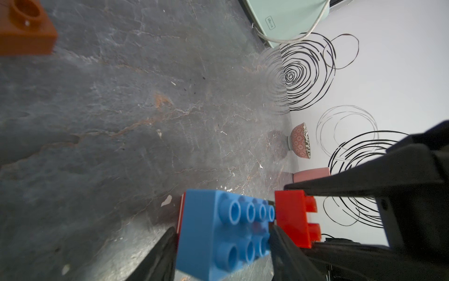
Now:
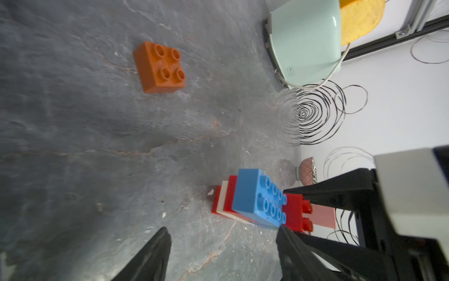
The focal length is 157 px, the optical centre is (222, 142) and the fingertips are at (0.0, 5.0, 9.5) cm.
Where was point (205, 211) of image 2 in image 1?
[160, 230]
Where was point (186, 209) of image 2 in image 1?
[120, 240]
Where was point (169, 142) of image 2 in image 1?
[57, 145]
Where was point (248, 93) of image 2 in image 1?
[216, 54]
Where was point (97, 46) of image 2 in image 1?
out of view
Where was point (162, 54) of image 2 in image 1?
out of view
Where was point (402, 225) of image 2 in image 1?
out of view
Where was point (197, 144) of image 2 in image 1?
[128, 136]
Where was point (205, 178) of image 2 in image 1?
[153, 184]
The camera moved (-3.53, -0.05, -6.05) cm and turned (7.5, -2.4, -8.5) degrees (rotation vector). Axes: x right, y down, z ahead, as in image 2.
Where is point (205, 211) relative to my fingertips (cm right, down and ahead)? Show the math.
Same point in image 1: (160, 230)
Lens distortion: small
Without the rotation = (160, 230) rotated by (-7.5, 2.4, 8.5) degrees = (148, 247)
Disparity in x = 148 - 205 = -57 px
Pixels from centre = 148 - 222 = -74 px
Depth = (focal length * move right - pixels from centre * move ahead) / disparity = (157 * (-3.53) - (-74) * (-6.05)) / (-57) = (-554.21 - 447.7) / (-57) = -1001.91 / (-57) = 17.6 cm
Right of the camera ~ -1.8 cm
Down from the camera ~ 7.2 cm
From the fingertips = (right, down, depth) - fingertips = (-1.8, 7.2, 17.6) - (0.0, 5.0, 9.5) = (-1.8, 2.2, 8.1) cm
Is that point where the fingertips would close? no
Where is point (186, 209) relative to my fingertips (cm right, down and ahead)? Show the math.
Same point in image 1: (120, 240)
Lens distortion: small
Without the rotation = (120, 240) rotated by (-7.5, 2.4, 8.5) degrees = (105, 250)
Disparity in x = 105 - 186 = -81 px
Pixels from centre = 105 - 222 = -117 px
Depth = (focal length * move right - pixels from centre * move ahead) / disparity = (157 * (-3.53) - (-117) * (-6.05)) / (-81) = (-554.21 - 707.85) / (-81) = -1262.06 / (-81) = 15.6 cm
Right of the camera ~ -3.5 cm
Down from the camera ~ 6.2 cm
From the fingertips = (right, down, depth) - fingertips = (-3.5, 6.2, 15.6) - (0.0, 5.0, 9.5) = (-3.5, 1.2, 6.1) cm
Is that point where the fingertips would close? no
